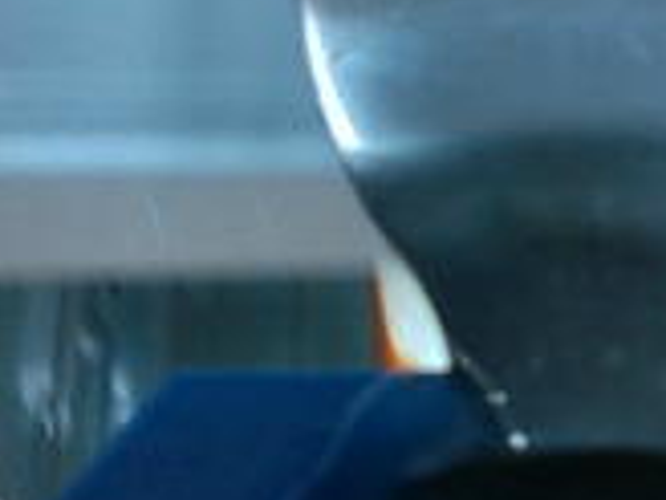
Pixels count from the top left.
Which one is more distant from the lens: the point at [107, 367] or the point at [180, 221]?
The point at [107, 367].
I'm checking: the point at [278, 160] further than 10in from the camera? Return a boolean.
False
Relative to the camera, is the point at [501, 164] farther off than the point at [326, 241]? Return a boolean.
False
